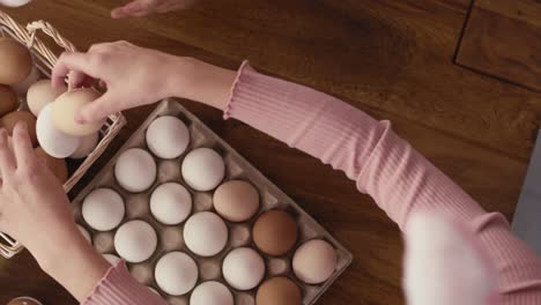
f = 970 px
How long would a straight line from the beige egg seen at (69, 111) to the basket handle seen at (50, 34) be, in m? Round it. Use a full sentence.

The actual distance between the beige egg seen at (69, 111) and the basket handle seen at (50, 34) is close to 0.09m.

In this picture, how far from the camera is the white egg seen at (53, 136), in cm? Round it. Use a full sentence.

The depth of the white egg seen at (53, 136) is 97cm.

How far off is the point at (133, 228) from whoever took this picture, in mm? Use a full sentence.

The distance between the lens and the point at (133, 228) is 1034mm.

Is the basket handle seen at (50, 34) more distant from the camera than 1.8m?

No

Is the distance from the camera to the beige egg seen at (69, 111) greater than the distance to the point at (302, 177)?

No

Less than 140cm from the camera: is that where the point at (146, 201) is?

Yes

